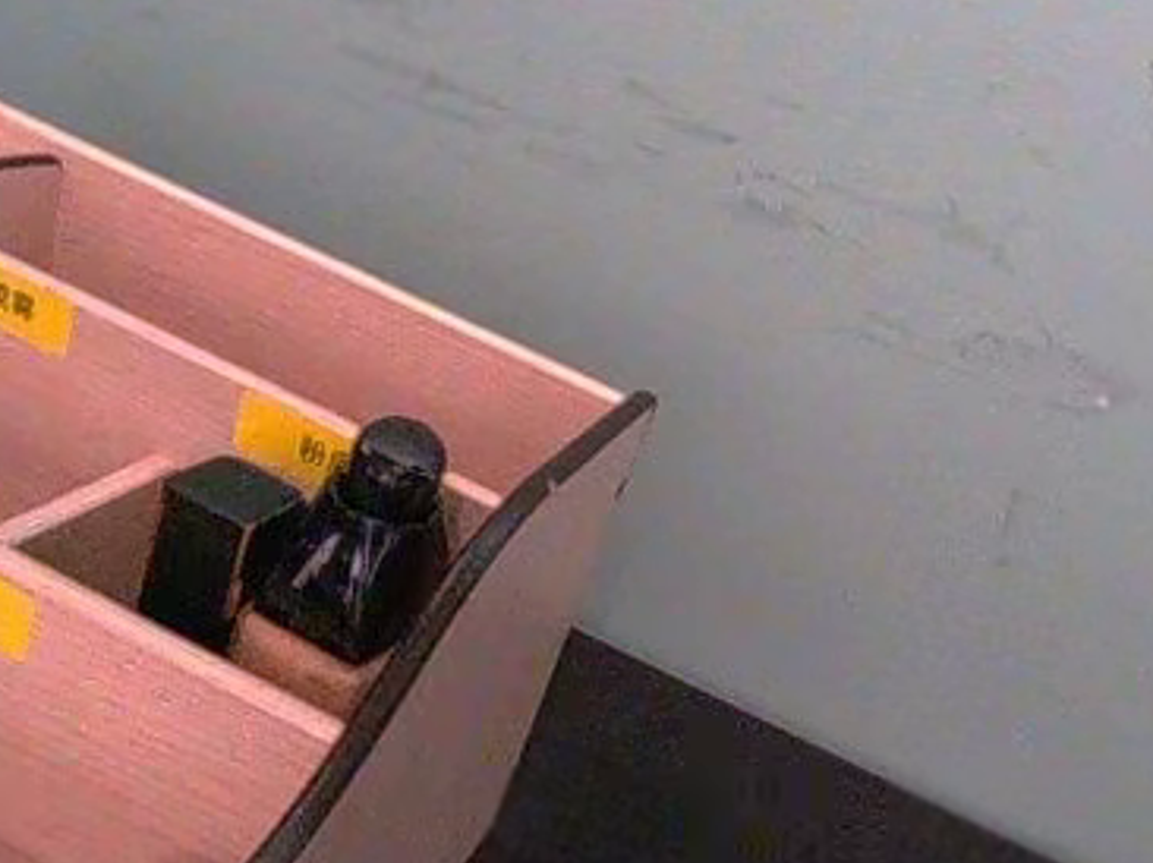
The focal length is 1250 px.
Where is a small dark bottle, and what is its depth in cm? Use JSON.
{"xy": [357, 568], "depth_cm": 21.8}
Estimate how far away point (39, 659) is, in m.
0.216
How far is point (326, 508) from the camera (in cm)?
21.9
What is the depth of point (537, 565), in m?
0.253
